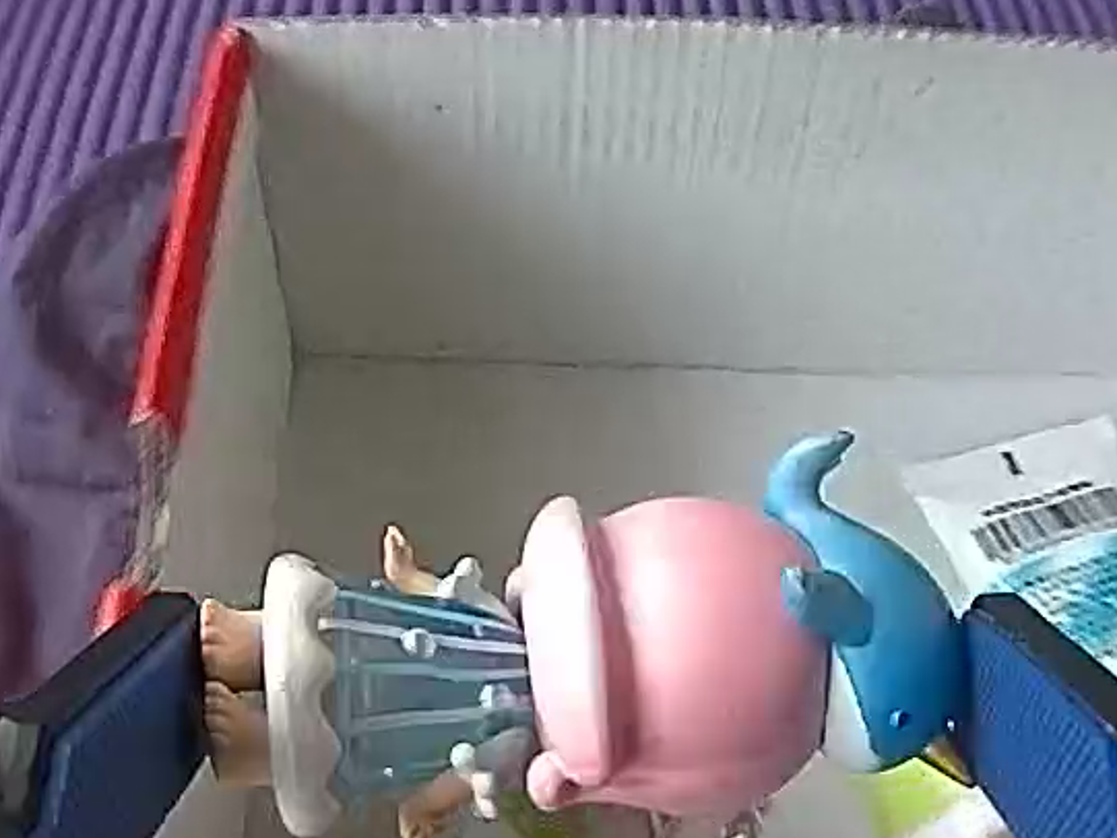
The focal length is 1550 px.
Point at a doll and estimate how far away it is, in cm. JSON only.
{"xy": [674, 649], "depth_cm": 12.6}
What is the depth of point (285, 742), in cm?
12.2
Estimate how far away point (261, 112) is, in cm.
29.0
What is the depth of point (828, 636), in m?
0.13
